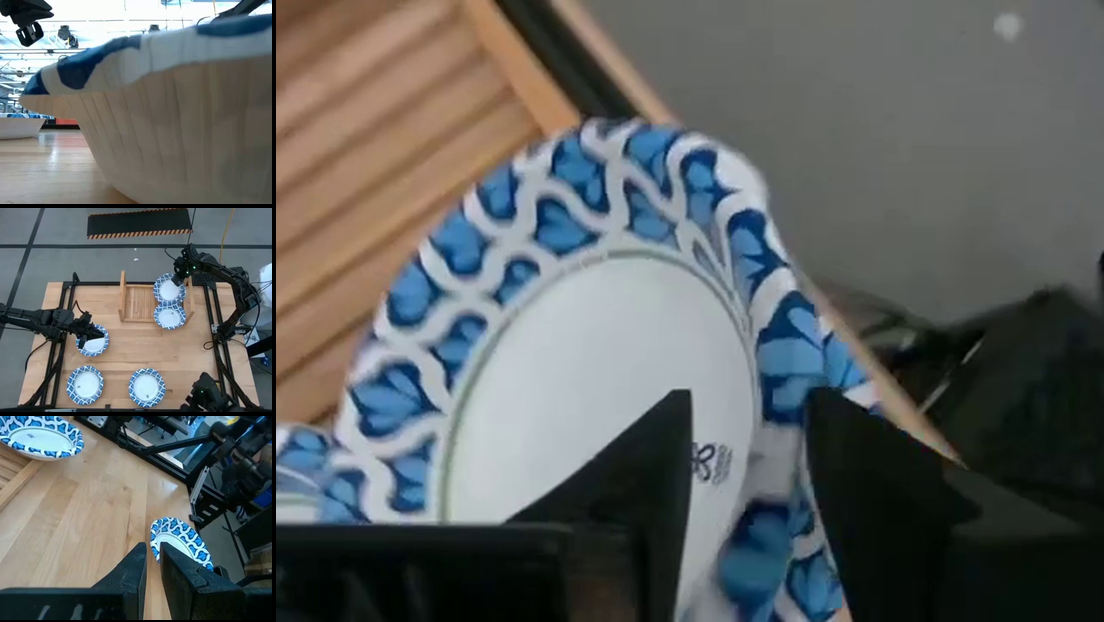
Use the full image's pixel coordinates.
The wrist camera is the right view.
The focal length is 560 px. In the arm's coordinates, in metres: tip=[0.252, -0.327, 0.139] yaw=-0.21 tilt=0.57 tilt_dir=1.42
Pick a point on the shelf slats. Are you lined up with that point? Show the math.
Shelf slats: pixel (292, 156)
Going straight down, the gripper lands at: (731, 420)
Gap right in the picture ~ -0.214 m
Gap up in the picture ~ 0.128 m
Picture right, in the arm's axes = (cos(yaw), sin(yaw)) = (cos(-0.21), sin(-0.21)) = (0.978, -0.208)
Picture up, in the arm's axes = (-sin(yaw), cos(yaw)) = (0.208, 0.978)
Move = gap right * picture right + gap up * picture up = -0.214 * (0.978, -0.208) + 0.128 * (0.208, 0.978) = (-0.183, 0.170) m
Goal = tip + move = (0.252, -0.327) + (-0.183, 0.170) = (0.069, -0.157) m
Distance to move = sqrt((-0.183)**2 + 0.170**2) = 0.250 m
Lined up (within 0.02 m)? 0.250 >= 0.02, so no
